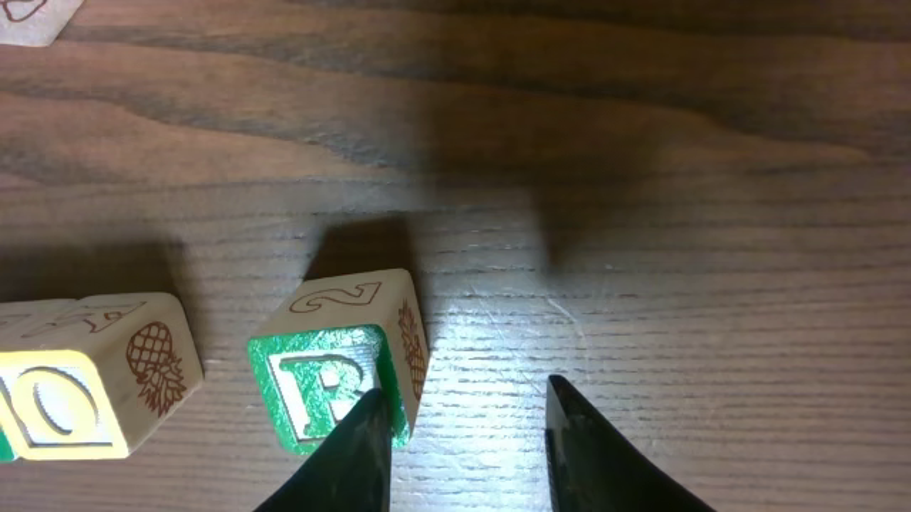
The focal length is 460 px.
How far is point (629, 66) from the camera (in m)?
0.097
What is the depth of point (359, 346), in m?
0.092
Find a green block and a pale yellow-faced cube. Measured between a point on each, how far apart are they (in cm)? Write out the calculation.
Green block: at (318, 367), depth ≈ 9.4 cm
Pale yellow-faced cube: at (100, 360), depth ≈ 10.0 cm
Difference across the image ≈ 5.0 cm
Depth difference = 10.0 - 9.4 = 0.6 cm
Distance = sqrt(difference across the image^2 + depth difference^2) = sqrt(5.0^2 + 0.6^2) = 5.0 cm
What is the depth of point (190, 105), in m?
0.109
